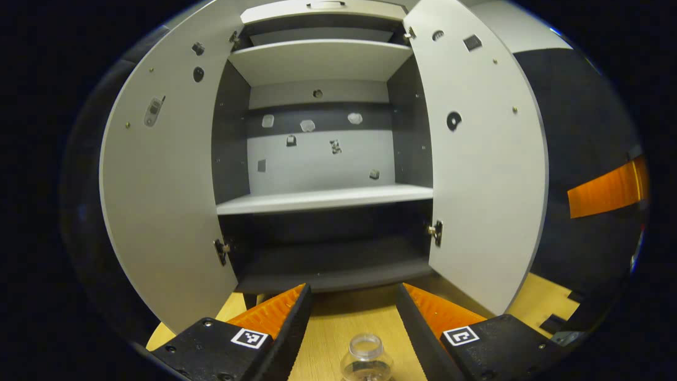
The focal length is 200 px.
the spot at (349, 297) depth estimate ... 46.7 centimeters
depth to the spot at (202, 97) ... 26.5 centimeters
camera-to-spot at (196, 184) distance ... 27.4 centimeters
